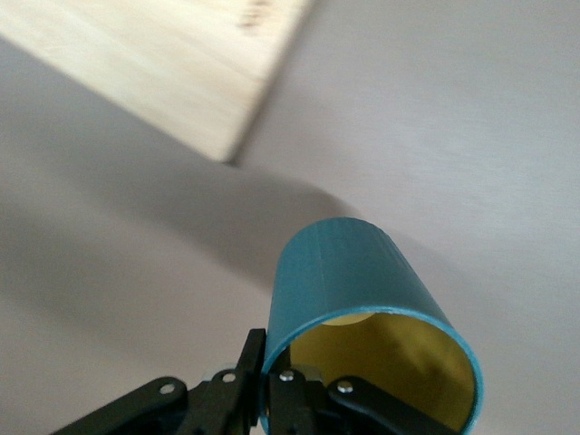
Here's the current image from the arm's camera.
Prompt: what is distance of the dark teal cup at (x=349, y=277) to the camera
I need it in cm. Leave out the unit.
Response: 12.7

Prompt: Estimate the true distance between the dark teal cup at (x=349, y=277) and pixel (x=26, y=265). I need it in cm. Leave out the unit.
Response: 30.8

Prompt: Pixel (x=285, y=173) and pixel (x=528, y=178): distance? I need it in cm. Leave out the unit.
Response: 16.8

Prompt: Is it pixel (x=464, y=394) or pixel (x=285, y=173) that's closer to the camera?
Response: pixel (x=464, y=394)

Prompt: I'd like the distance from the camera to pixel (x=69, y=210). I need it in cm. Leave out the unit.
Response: 28.5

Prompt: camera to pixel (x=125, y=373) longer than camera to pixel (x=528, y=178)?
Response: Yes.

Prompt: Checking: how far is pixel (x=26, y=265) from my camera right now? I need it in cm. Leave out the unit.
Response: 30.3

